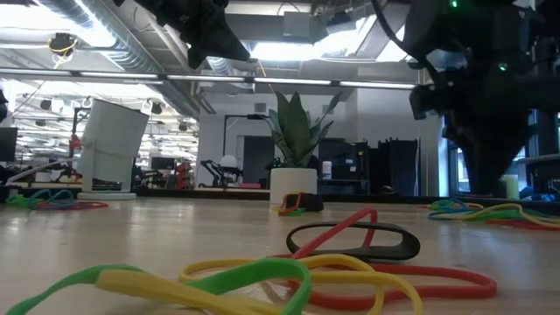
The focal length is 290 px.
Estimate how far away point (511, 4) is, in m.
0.31
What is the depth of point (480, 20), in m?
0.29
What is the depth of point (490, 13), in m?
0.31
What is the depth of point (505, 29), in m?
0.30
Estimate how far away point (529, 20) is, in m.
0.32
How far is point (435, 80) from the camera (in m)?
0.31
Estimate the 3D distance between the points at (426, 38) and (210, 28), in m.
0.29
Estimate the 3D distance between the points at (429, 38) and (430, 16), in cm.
2.2
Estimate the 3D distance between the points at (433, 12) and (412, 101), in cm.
9.7
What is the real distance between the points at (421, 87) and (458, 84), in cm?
3.8
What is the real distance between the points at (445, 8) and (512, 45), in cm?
8.6
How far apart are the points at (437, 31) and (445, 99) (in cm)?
7.3
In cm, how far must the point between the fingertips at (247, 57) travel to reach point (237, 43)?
2.5
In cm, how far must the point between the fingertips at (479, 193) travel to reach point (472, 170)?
2.9
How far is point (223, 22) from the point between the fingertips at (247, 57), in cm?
6.0
